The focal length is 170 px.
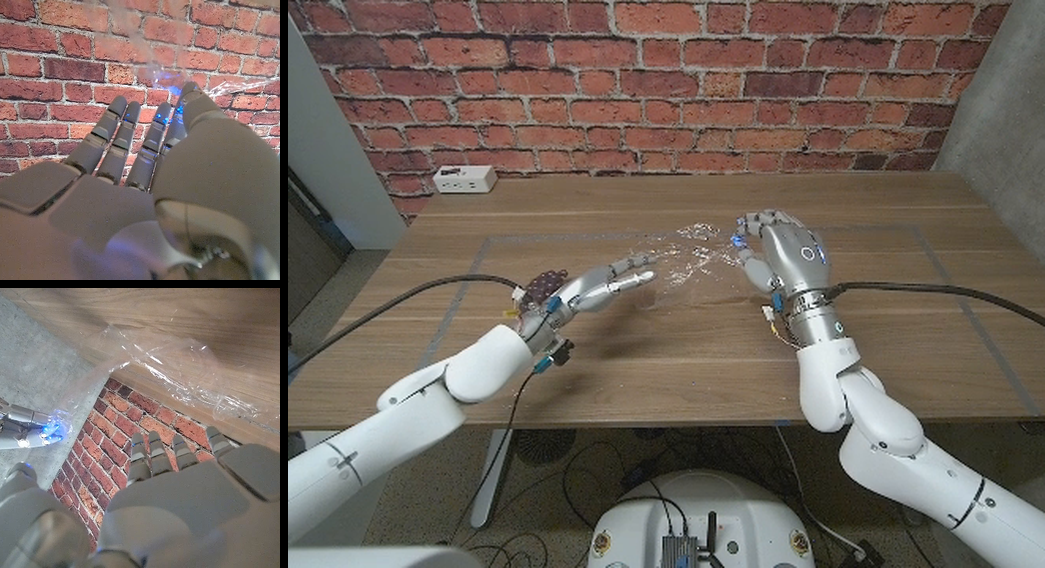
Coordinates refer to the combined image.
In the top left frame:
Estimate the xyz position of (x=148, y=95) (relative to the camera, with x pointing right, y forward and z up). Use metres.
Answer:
(0.036, 0.665, 0.157)

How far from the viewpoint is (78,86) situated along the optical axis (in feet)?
1.98

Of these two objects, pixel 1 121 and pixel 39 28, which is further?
pixel 1 121

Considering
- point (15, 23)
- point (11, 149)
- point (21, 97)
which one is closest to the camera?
point (15, 23)

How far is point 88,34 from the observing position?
0.55 m

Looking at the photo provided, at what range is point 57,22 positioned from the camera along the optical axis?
52.3cm

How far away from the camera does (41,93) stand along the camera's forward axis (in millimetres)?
592

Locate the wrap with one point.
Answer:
(238, 86)

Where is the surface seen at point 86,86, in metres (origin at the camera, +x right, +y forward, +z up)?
(-0.181, 0.610, 0.168)

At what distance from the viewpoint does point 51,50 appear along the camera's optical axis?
549mm

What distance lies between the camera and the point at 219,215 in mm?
43

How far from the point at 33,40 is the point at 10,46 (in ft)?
0.21

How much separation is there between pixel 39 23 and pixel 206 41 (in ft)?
1.75

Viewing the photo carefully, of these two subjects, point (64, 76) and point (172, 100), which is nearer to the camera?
point (64, 76)

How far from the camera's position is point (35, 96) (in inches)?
23.35

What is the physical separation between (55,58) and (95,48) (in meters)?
0.12

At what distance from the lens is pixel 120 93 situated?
2.109ft

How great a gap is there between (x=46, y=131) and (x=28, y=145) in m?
0.08
